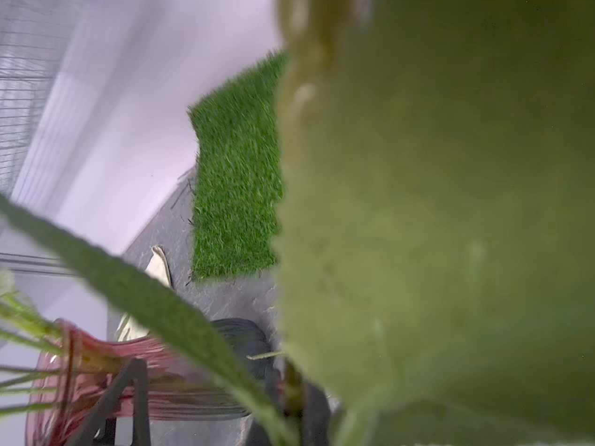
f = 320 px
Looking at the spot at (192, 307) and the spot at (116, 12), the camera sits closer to the spot at (192, 307).
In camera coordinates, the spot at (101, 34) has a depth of 17.0 inches.
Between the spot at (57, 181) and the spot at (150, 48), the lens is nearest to the spot at (150, 48).
